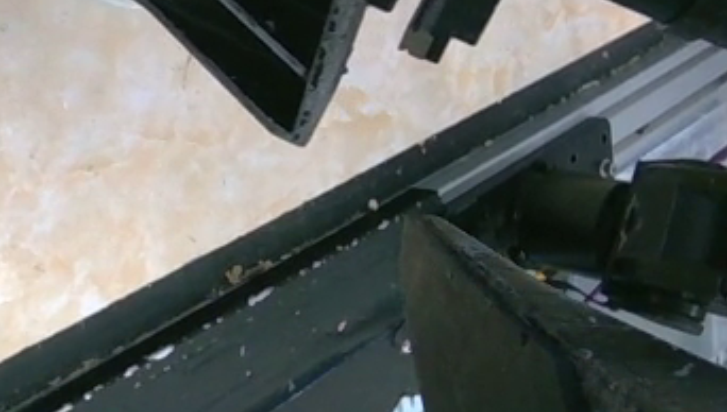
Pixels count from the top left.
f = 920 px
Input: Tell me the distance between the camera and point (283, 202). (in centimeters) Leave out the unit.
Output: 47.6
Input: Range to point (258, 196)? (in centimeters) Leave out the unit.
Output: 46.2
Input: Tell me which of point (498, 130) and point (47, 117) sits nearer to the lens.
Output: point (47, 117)
Input: If you measured straight from point (328, 249) to point (283, 202) with a ruler, what would you get? (in centimeters) Leave out the unit.
Output: 4.8
Input: From where this photo was taken, how far away is point (489, 368)? (in centimeters) Leave out the unit.
Output: 11.5
Input: Can you tell how far point (209, 294) is from the camera? (in centimeters) Leave out the unit.
Output: 45.4
Input: Does point (328, 249) fall at a range of less than 110 centimetres from the camera?
Output: yes
